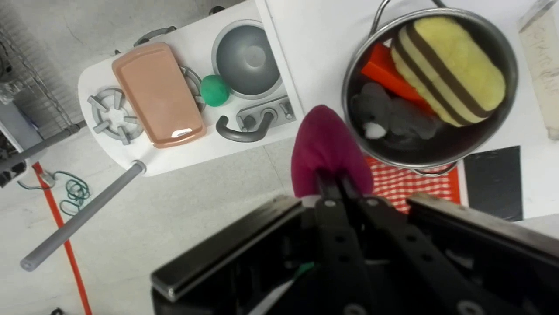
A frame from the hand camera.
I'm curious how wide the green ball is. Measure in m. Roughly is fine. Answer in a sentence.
The green ball measures 0.06 m across.

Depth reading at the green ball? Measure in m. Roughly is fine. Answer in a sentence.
The green ball has a depth from the camera of 0.67 m.

